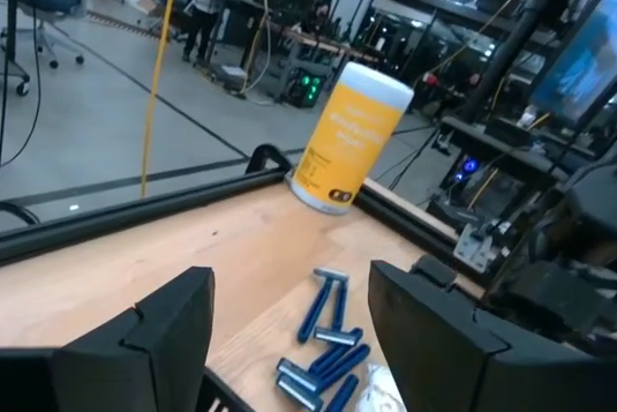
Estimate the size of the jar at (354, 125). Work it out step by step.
Real size ≈ 21.7 cm
Endpoints: (311, 207), (382, 73)
Apparent size = √((382 - 311)² + (207 - 73)²) = 152 px
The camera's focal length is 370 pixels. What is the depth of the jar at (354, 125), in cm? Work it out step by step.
Depth = focal length · real size / apparent size = 370 · 21.7 / 152 = 52.8 cm
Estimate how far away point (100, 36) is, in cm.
439.5
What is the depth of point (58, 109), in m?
2.510
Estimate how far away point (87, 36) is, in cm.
423.5
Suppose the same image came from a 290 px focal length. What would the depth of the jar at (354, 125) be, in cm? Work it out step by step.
Depth = focal length · real size / apparent size = 290 · 21.7 / 152 = 41.4 cm
